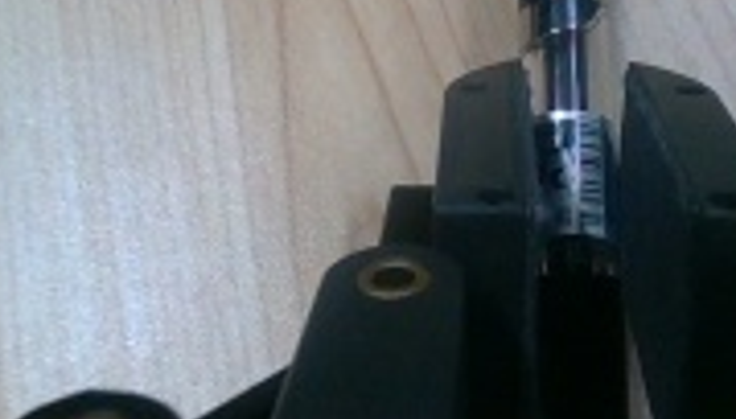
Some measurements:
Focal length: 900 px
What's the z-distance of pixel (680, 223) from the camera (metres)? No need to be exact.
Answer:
About 0.07 metres.
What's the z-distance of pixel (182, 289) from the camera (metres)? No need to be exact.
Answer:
About 0.12 metres.
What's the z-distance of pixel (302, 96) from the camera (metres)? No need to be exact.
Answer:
About 0.12 metres.
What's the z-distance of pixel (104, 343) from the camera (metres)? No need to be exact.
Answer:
About 0.12 metres.
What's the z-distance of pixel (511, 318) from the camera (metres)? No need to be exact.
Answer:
About 0.08 metres.
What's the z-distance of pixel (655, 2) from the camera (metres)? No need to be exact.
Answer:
About 0.12 metres.
